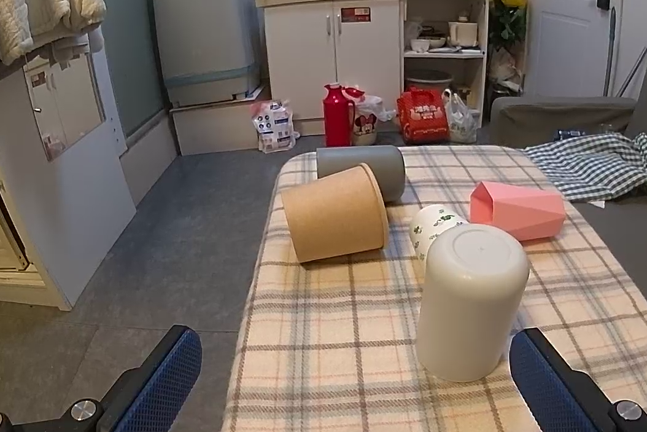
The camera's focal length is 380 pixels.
Q: Express, in the camera's frame, the shift needed to bring the white printed cup at <434, 219> to the location of the brown paper cup at <336, 216>: left/right, up/down, forward/back. Report lengths in mm. Count right and up and forward as positive.
A: (-90, 3, 5)
Q: Is the 200 millimetres finger gap too small to fit the brown paper cup at <336, 216>? Yes or no?
A: No
